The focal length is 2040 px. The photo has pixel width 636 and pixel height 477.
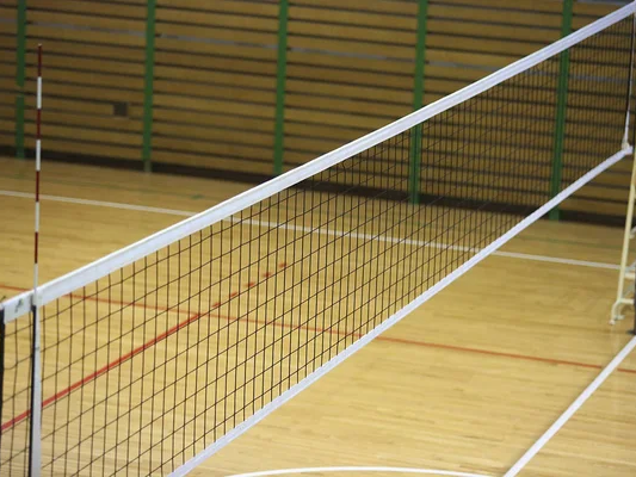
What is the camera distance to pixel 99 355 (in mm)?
12647

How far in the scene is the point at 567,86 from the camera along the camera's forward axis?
1906cm

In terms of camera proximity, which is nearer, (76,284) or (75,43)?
(76,284)

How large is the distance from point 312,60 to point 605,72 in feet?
10.4

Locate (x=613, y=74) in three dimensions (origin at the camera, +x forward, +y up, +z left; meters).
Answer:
(18.33, 1.47, -2.66)

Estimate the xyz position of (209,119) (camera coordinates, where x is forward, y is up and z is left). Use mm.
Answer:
(21205, 1234, 1129)

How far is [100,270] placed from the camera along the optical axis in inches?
263

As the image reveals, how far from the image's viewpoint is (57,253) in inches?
634

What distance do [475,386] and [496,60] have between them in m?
7.93

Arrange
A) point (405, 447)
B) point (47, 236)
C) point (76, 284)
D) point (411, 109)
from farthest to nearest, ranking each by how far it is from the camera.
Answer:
point (411, 109), point (47, 236), point (405, 447), point (76, 284)

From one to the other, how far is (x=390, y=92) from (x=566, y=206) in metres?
2.13

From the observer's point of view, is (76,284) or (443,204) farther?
(443,204)

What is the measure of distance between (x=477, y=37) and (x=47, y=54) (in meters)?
4.93

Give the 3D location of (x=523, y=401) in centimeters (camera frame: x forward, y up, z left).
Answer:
(1179, -94, -119)

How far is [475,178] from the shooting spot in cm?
1976

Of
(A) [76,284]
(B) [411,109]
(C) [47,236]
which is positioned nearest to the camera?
(A) [76,284]

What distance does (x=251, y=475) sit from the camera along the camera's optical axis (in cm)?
977

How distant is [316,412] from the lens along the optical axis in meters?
11.3

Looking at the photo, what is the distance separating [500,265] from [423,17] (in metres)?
3.90

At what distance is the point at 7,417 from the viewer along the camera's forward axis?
10785 mm

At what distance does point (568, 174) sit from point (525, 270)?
3159 mm

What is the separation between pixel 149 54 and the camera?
21194mm
